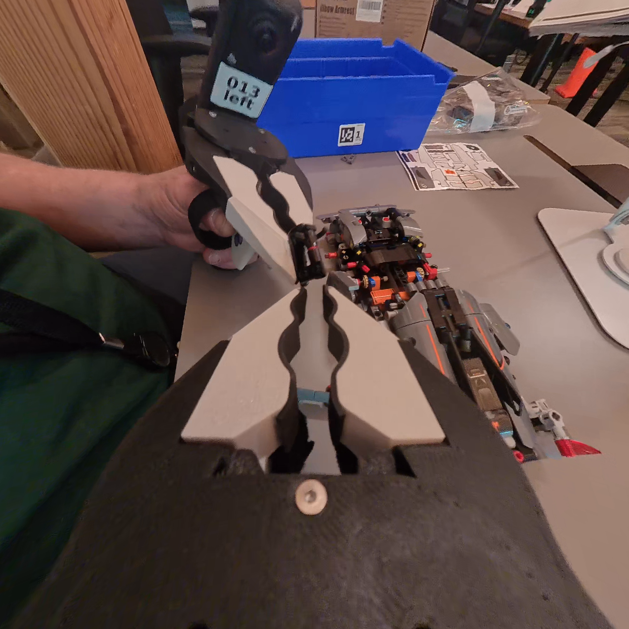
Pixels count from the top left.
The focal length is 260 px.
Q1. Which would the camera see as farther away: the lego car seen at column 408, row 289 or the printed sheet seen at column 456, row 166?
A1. the printed sheet

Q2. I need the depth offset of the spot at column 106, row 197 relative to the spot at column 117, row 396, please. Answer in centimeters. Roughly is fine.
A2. about 9 centimetres

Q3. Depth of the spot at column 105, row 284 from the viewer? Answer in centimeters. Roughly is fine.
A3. about 22 centimetres

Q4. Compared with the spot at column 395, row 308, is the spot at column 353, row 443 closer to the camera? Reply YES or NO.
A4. YES

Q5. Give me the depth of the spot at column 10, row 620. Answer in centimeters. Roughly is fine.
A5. about 12 centimetres

